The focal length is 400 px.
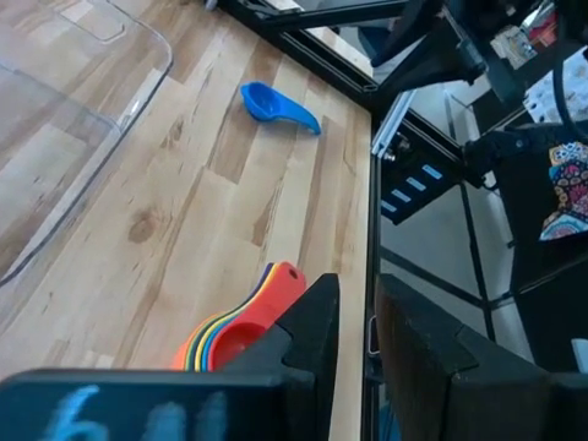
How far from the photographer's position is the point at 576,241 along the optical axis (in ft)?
6.62

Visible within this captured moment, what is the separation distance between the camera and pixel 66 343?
284mm

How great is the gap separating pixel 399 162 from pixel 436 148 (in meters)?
0.07

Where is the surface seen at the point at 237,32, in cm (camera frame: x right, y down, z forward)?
(-8.3, -27.9, 59.8)

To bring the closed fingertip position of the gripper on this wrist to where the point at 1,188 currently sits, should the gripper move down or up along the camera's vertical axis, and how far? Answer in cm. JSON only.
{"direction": "up", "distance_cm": 4.4}

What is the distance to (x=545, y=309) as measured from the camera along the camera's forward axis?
2.01 meters

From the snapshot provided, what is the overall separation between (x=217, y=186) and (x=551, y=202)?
249.8 cm

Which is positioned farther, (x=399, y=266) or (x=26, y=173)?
(x=399, y=266)

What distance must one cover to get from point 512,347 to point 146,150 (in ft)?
7.13

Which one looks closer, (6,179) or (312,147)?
(6,179)

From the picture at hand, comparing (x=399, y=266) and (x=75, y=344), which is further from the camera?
(x=399, y=266)

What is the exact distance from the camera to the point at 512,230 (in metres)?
2.51

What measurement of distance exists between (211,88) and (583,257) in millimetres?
2193

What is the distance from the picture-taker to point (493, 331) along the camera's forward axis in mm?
1989

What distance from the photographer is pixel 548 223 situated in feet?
7.31

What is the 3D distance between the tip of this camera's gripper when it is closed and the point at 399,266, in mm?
1818

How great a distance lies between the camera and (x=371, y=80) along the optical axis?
0.70 meters

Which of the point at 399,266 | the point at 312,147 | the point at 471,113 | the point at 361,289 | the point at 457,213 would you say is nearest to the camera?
the point at 361,289

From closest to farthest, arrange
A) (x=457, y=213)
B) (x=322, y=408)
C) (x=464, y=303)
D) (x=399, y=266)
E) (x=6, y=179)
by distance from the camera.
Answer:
1. (x=322, y=408)
2. (x=6, y=179)
3. (x=399, y=266)
4. (x=464, y=303)
5. (x=457, y=213)

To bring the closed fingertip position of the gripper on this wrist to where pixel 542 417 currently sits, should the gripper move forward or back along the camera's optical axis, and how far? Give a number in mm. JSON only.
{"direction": "back", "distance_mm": 71}

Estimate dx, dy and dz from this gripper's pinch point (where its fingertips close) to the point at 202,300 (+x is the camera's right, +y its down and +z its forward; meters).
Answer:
(-0.098, 0.050, 0.244)

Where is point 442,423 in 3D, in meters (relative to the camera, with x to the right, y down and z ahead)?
(0.024, 0.032, 0.061)

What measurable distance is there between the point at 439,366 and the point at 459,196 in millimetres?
2754

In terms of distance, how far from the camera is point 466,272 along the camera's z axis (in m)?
2.14

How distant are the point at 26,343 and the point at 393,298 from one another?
0.28m

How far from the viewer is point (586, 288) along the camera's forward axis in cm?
186.2

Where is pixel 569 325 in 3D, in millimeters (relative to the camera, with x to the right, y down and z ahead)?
(1378, 525, 1861)
